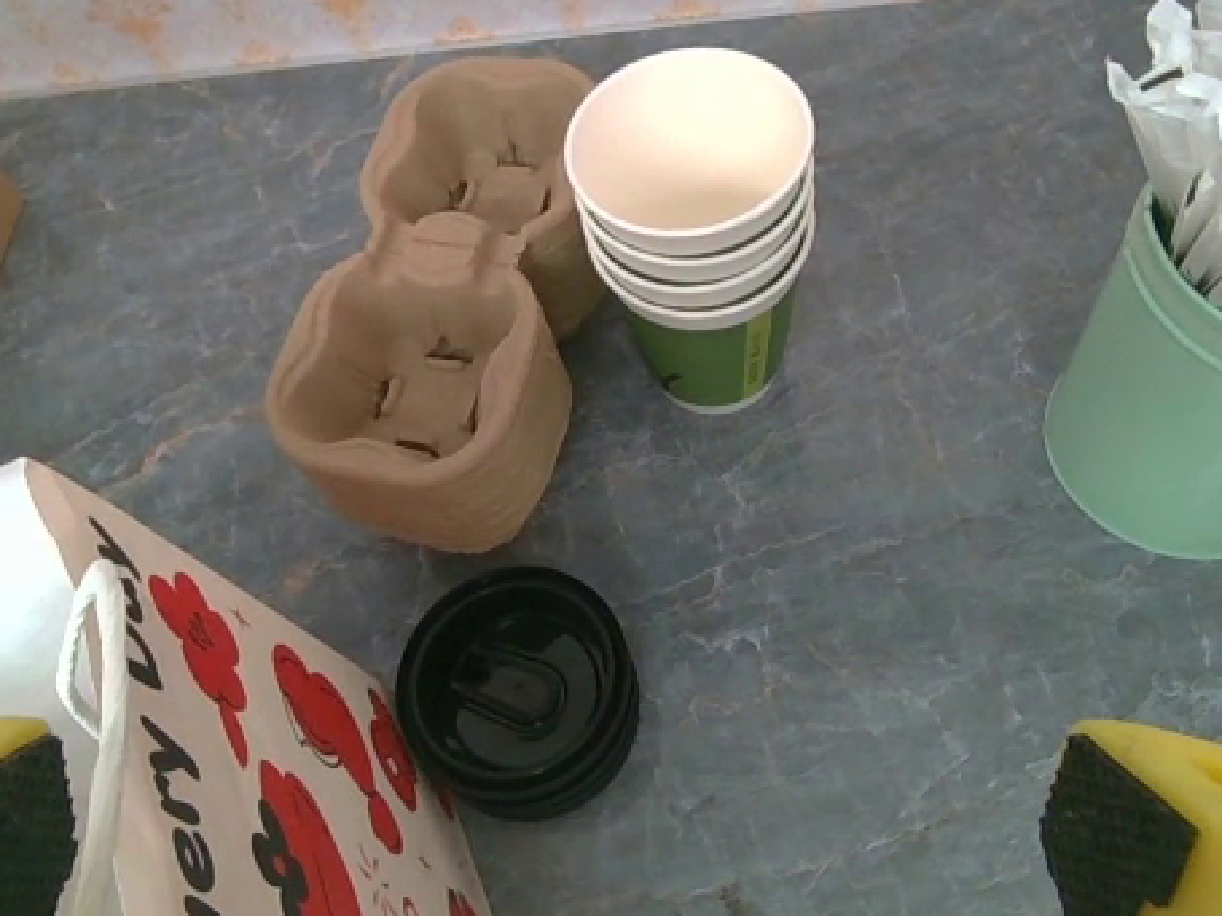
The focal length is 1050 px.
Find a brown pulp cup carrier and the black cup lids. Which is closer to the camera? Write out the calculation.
Brown pulp cup carrier: pixel (439, 355), depth ≈ 45.9 cm
Black cup lids: pixel (519, 689), depth ≈ 41.4 cm
Depths: 41.4 < 45.9
Answer: black cup lids
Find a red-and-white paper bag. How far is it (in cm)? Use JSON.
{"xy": [304, 815], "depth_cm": 26.8}
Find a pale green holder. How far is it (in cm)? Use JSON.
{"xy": [1188, 436], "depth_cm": 35.6}
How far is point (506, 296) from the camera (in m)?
0.42
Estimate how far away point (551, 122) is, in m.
0.48
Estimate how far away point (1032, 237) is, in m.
0.51
